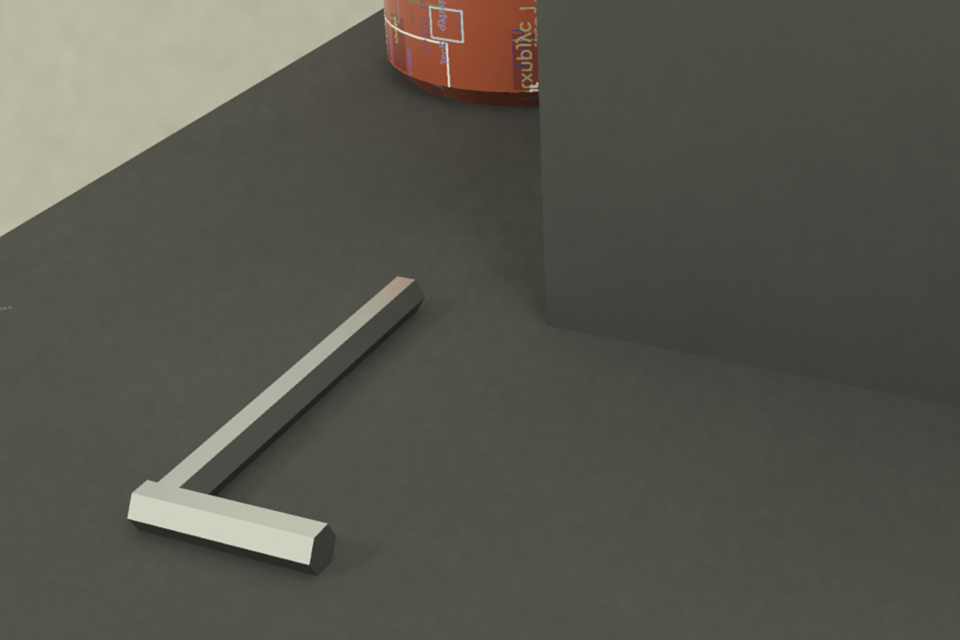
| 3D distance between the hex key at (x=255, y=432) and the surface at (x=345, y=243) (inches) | 3.6 |
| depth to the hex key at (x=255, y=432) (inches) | 10.4 |
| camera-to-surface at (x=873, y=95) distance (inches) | 10.0 |
